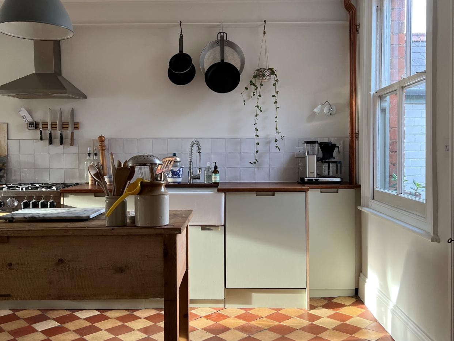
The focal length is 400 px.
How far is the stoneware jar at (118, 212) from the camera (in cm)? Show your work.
Edge pixels: (116, 196), (116, 226)
Physical span across the line of sight ≈ 12.4 cm
Span in pixels = 226 - 196 = 30 px
Depth = focal length * physical span / span in pixels = 400 * 12.4 / 30 = 165.3 cm
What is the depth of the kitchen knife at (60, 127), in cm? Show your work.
Edge pixels: (59, 108), (61, 145)
Physical span across the line of sight ≈ 34.4 cm
Span in pixels = sqrt((61 - 59)^2 + (145 - 108)^2) = 37 px
Depth = focal length * physical span / span in pixels = 400 * 34.4 / 37 = 371.9 cm
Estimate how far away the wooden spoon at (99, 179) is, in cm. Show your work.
Edge pixels: (95, 164), (105, 196)
Physical span across the line of sight ≈ 13.6 cm
Span in pixels = sqrt((105 - 95)^2 + (196 - 164)^2) = 34 px
Depth = focal length * physical span / span in pixels = 400 * 13.6 / 34 = 160.0 cm
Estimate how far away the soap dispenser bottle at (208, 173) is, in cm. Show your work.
Edge pixels: (208, 162), (208, 182)
Physical span across the line of sight ≈ 18.6 cm
Span in pixels = 182 - 162 = 20 px
Depth = focal length * physical span / span in pixels = 400 * 18.6 / 20 = 372.0 cm
